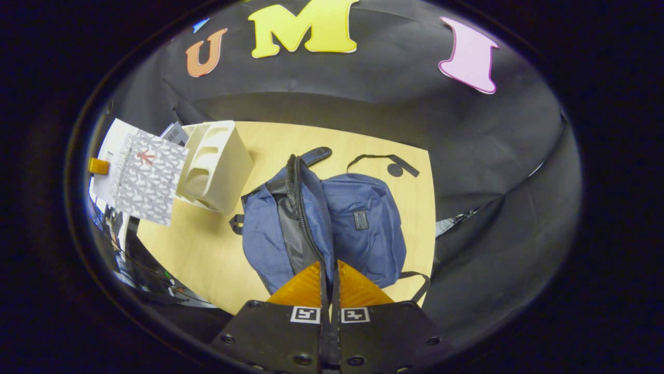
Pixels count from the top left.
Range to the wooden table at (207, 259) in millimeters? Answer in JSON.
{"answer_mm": 411}
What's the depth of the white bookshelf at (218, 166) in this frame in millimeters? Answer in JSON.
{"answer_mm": 359}
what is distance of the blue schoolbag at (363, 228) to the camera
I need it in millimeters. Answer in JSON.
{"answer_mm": 399}
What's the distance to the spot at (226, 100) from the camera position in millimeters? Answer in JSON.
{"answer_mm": 524}
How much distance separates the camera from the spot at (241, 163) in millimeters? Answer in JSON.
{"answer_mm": 475}
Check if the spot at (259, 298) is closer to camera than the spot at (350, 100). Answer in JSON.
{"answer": true}
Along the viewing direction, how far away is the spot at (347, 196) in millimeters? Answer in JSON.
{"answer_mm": 435}
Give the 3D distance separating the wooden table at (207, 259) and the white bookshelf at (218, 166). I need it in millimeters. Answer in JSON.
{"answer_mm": 331}
